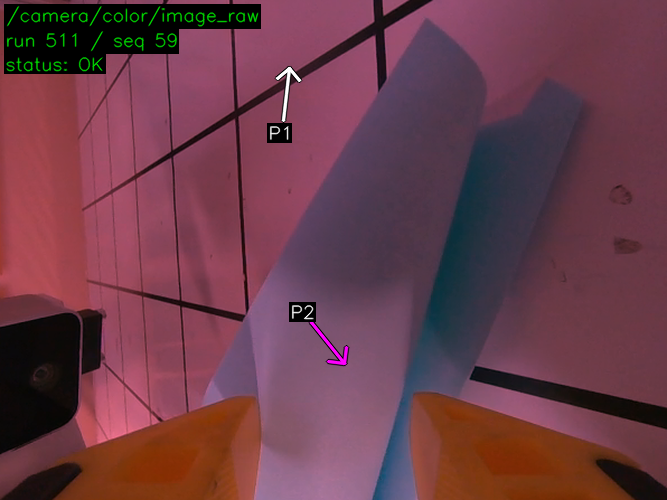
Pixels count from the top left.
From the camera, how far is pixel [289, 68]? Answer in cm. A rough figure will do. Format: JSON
{"result_cm": 17}

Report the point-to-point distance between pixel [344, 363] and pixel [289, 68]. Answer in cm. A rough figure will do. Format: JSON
{"result_cm": 13}

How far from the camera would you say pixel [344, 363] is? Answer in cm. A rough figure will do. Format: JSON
{"result_cm": 9}

